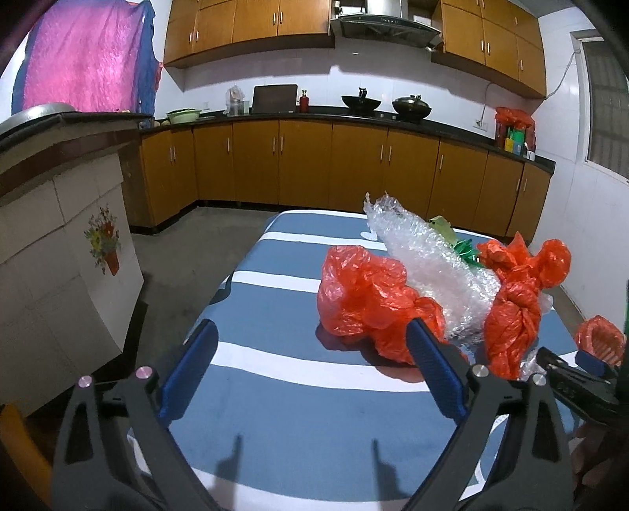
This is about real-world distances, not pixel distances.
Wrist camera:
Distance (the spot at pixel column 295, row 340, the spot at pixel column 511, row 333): 22.5 cm
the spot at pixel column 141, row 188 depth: 131.0 cm
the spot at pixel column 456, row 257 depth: 25.6 cm
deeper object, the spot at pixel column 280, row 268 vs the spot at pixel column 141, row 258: the spot at pixel column 141, row 258
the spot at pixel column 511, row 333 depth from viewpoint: 16.9 cm
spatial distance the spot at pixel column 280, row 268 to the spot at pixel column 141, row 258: 137.8 cm
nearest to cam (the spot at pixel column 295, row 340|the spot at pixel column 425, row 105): the spot at pixel column 295, row 340
